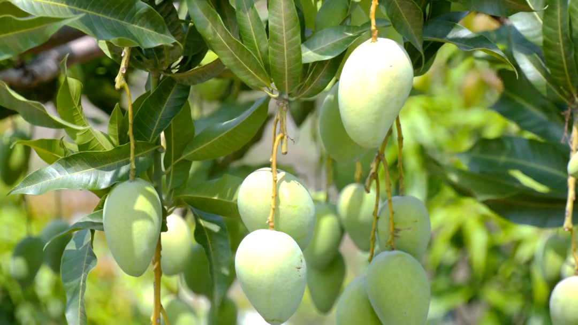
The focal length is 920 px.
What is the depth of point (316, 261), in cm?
125.6
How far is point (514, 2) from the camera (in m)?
0.964
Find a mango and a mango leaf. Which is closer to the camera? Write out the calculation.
Mango: pixel (373, 89), depth ≈ 87.4 cm
Mango leaf: pixel (88, 170), depth ≈ 97.9 cm
Compare the depths: 87.4 < 97.9
Closer: mango
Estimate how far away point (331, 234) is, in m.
1.252
